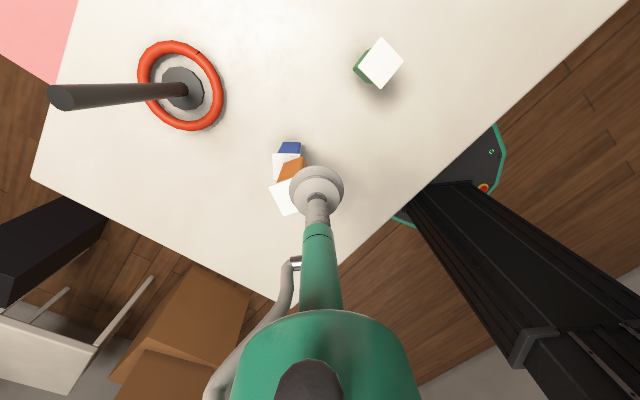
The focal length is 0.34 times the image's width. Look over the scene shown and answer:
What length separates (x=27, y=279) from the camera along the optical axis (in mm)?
983

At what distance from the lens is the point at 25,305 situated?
1621 millimetres

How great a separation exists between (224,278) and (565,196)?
6.986ft

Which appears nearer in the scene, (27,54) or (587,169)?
(27,54)

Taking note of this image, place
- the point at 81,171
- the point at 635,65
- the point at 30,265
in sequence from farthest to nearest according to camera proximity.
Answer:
the point at 635,65, the point at 30,265, the point at 81,171

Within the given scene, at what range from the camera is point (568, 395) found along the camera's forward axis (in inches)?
14.98

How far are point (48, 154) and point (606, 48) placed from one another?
6.315 ft

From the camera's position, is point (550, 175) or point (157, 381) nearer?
point (157, 381)

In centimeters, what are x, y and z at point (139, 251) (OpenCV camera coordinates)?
(-112.0, 31.9, 145.1)

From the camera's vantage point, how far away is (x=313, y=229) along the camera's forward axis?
127mm

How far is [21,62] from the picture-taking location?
1.735ft

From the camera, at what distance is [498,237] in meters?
0.678

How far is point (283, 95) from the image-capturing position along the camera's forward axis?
1.338ft

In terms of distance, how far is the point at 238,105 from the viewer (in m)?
0.414

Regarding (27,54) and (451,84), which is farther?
(27,54)

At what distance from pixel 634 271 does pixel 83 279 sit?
12.219 ft

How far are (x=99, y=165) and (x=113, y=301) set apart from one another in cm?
175.1

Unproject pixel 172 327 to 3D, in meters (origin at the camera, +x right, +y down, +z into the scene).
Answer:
(-0.744, 0.643, 1.179)

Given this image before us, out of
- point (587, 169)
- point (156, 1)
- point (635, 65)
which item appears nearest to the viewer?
point (156, 1)

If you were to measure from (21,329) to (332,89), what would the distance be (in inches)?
64.64

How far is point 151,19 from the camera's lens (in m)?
0.356

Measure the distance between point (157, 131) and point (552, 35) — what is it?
2.262ft

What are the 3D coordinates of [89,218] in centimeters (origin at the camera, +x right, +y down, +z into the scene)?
(-122.0, 9.8, 123.8)
